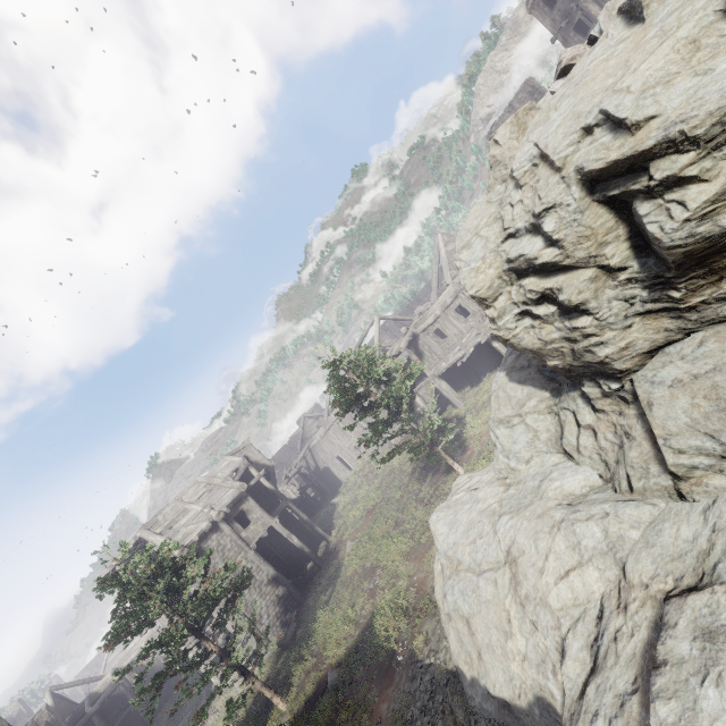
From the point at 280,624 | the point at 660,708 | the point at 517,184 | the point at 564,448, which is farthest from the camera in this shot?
the point at 280,624

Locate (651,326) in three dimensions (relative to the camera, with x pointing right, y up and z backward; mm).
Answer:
(4160, 531, -5230)

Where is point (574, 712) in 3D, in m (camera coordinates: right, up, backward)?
(2.65, -4.39, -4.55)

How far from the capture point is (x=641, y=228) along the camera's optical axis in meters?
4.67

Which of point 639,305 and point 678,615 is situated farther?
point 639,305

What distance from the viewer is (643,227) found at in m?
4.57

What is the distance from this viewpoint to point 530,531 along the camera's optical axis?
670 centimetres

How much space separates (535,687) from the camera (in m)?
5.84

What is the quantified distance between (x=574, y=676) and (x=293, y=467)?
38314 mm

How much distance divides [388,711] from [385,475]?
59.0ft

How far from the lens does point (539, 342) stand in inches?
262

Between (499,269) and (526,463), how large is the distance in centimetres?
465

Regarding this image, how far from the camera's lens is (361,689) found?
10.6 meters

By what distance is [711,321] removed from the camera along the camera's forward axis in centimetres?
479

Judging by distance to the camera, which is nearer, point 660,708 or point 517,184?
point 660,708

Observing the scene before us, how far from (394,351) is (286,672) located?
17862 mm

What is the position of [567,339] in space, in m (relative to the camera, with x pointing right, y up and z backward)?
(3.45, 0.39, -6.12)

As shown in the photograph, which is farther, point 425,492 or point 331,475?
point 331,475

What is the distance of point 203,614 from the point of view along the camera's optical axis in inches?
528

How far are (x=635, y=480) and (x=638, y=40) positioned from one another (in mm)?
5935

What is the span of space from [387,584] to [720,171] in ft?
49.4

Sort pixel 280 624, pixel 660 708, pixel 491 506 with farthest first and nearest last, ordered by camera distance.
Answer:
pixel 280 624
pixel 491 506
pixel 660 708

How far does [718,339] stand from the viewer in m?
4.74
